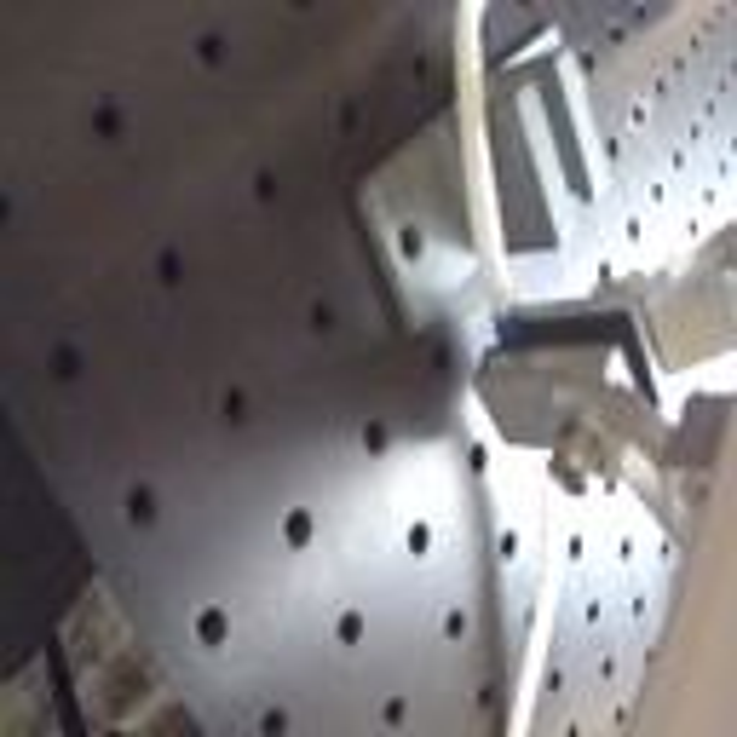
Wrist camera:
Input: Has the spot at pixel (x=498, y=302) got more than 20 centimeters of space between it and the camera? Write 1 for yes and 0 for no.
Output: 0
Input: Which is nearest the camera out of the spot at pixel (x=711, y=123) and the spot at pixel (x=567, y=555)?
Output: spot at pixel (x=567, y=555)
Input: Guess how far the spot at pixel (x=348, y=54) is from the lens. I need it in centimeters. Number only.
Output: 13.2
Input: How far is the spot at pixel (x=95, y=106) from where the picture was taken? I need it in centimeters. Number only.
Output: 10.0
